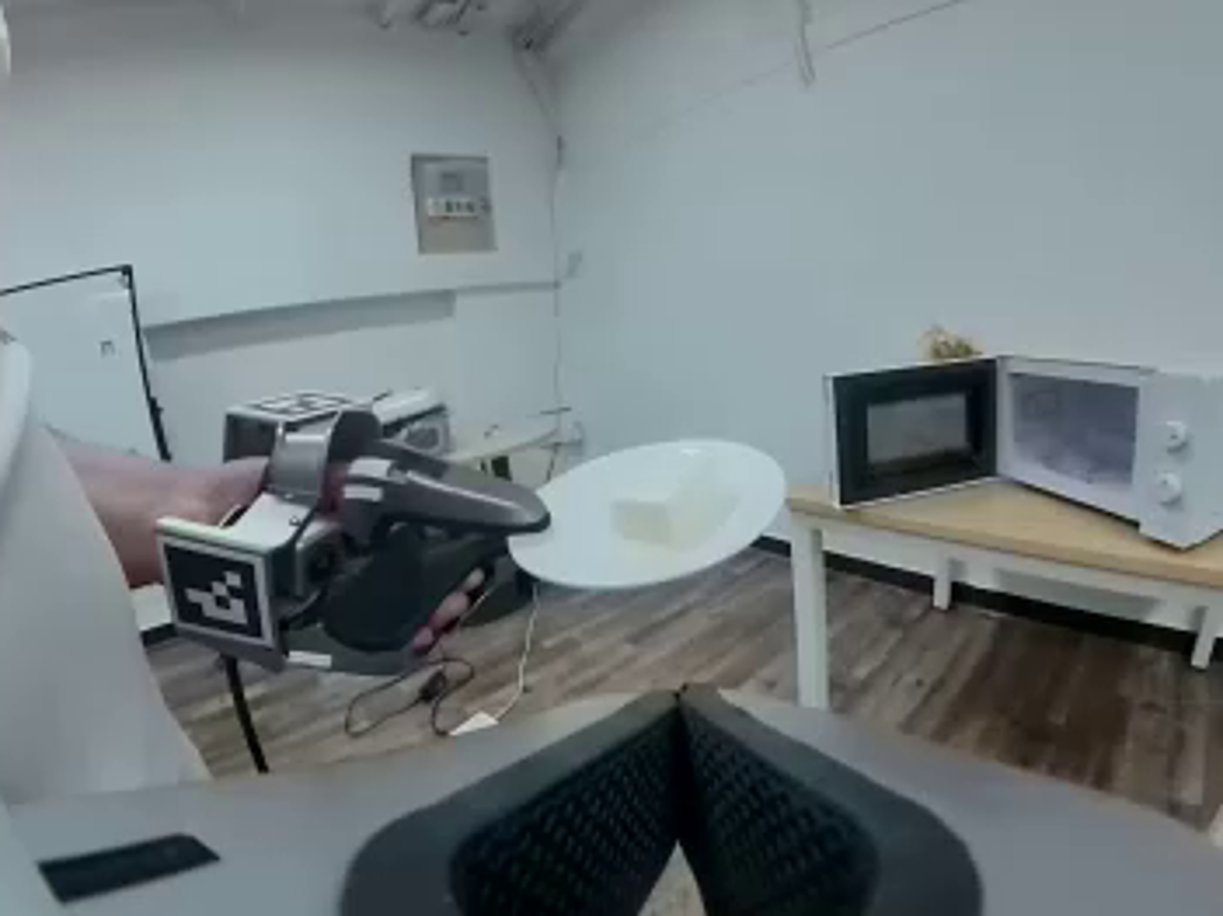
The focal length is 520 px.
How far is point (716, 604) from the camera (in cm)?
204.3
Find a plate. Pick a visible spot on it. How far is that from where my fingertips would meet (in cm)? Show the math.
Where the fingertips would meet: at (645, 680), depth ≈ 10.7 cm
Plate: at (583, 548), depth ≈ 25.8 cm
Forward = object depth - fingertip depth = 25.8 - 10.7 = 15.1 cm
Right of the fingertips ≈ -4.0 cm
Down from the fingertips ≈ 0.5 cm
Straight-line distance = sqrt(forward^2 + right^2 + down^2) = sqrt(15.1^2 + (-4.0)^2 + 0.5^2) = 15.6 cm
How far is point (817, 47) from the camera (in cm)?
174.0
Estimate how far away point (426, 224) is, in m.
2.685
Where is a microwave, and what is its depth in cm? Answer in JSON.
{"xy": [1102, 444], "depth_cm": 70.7}
